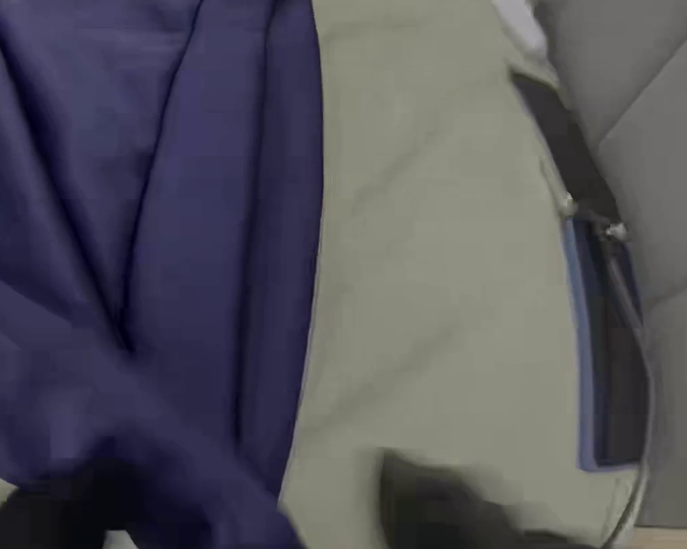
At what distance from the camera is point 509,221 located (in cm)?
22.3

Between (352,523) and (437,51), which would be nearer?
(352,523)

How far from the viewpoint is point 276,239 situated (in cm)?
14.8

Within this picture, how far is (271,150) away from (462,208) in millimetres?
111

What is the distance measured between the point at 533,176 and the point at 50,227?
0.926 ft

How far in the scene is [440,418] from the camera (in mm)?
165

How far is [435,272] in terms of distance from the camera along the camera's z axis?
18.9 centimetres

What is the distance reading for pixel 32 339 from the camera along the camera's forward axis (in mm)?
95

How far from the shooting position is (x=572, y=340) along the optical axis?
0.21 meters

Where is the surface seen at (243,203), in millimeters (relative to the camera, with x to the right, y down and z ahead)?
(-38, -28, 144)

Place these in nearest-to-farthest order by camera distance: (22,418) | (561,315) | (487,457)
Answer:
(22,418) < (487,457) < (561,315)

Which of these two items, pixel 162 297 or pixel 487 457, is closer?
pixel 162 297

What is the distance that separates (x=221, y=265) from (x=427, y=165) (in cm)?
13.7

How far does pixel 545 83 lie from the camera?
0.31 meters

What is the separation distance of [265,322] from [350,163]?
0.334 feet

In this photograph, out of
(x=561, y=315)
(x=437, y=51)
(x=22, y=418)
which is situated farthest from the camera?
(x=437, y=51)

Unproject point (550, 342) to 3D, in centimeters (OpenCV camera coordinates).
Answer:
(12.1, 3.7, 20.3)

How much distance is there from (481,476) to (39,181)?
0.23 m

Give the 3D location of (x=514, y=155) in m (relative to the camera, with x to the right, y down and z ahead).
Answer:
(0.124, -0.082, 0.250)

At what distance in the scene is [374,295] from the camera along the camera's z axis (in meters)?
0.17

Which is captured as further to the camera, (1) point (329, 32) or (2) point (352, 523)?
(1) point (329, 32)

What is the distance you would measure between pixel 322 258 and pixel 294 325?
0.137 feet

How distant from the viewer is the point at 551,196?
249 mm
